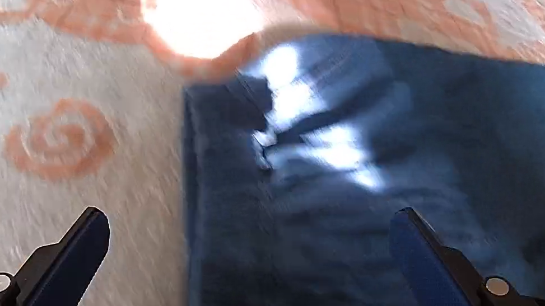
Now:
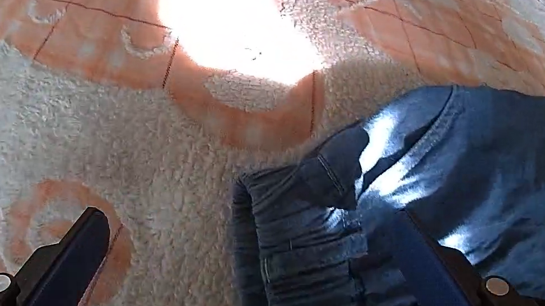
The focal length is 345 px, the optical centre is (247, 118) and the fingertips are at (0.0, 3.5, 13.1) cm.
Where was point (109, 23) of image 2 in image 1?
[108, 4]
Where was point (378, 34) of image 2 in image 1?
[310, 7]
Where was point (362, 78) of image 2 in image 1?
[288, 35]
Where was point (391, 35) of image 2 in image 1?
[322, 7]
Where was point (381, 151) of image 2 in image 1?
[285, 73]
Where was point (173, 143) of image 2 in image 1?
[149, 76]
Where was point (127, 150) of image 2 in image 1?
[117, 80]
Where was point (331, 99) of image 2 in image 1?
[261, 48]
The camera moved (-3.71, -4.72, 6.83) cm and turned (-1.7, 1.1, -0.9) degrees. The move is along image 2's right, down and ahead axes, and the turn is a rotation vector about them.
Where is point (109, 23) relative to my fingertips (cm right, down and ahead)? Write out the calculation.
Same point in image 1: (108, 4)
Lens distortion: too large to triangulate
Estimated depth ≈ 17.9 cm
Right of the camera ≈ -7.8 cm
Down from the camera ≈ -5.4 cm
From the fingertips = (right, down, depth) − fingertips = (-7.8, -5.4, 17.9) − (0.0, 3.5, 13.1) = (-7.8, -8.9, 4.8) cm
Between the fingers? no
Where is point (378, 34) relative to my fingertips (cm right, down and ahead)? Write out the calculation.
Same point in image 1: (310, 7)
Lens distortion: too large to triangulate
Estimated depth ≈ 21.5 cm
Right of the camera ≈ 8.8 cm
Down from the camera ≈ -5.7 cm
From the fingertips = (right, down, depth) − fingertips = (8.8, -5.7, 21.5) − (0.0, 3.5, 13.1) = (8.8, -9.2, 8.4) cm
Between the fingers? no
